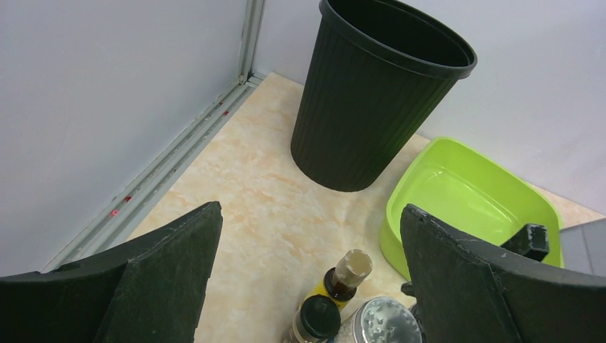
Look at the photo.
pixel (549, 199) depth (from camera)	75.4 cm
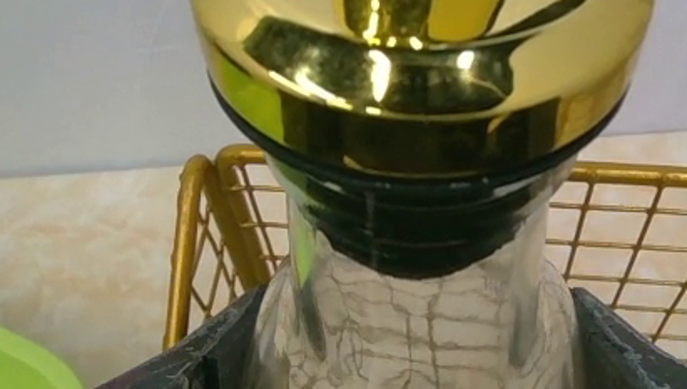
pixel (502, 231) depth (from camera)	8.9 cm
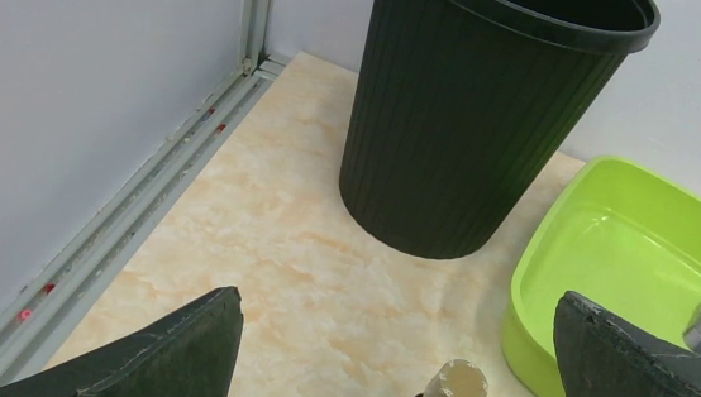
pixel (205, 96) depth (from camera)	72.4 cm
